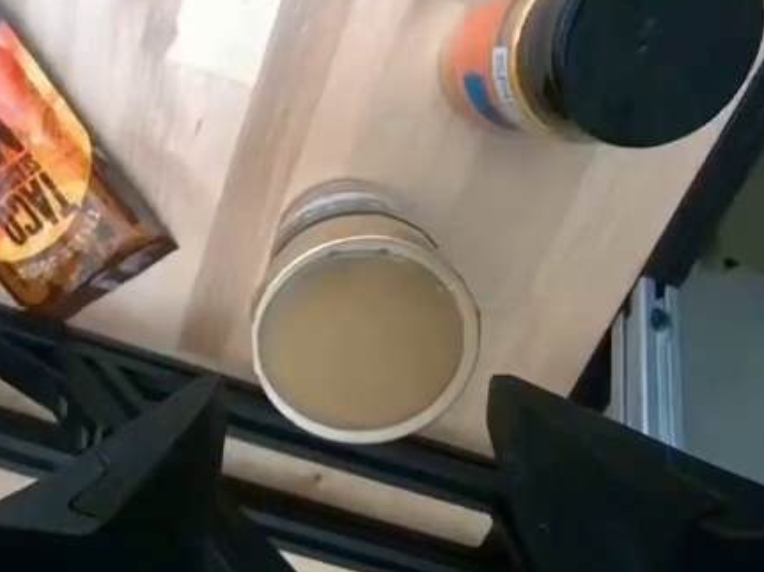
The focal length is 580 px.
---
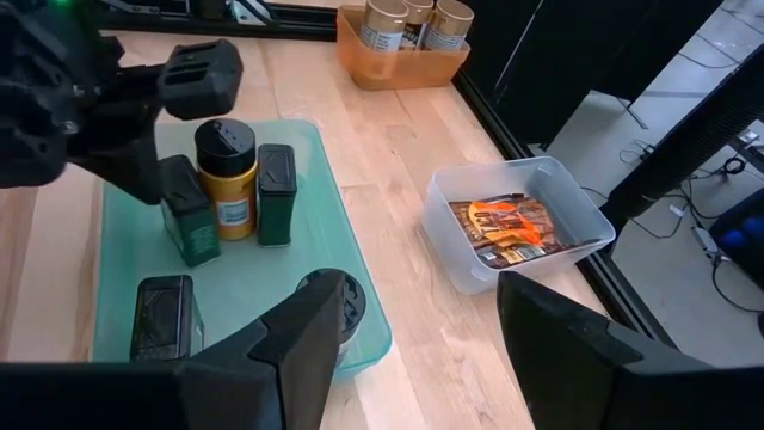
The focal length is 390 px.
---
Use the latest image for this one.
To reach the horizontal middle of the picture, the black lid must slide right.
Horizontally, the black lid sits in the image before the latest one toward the right.
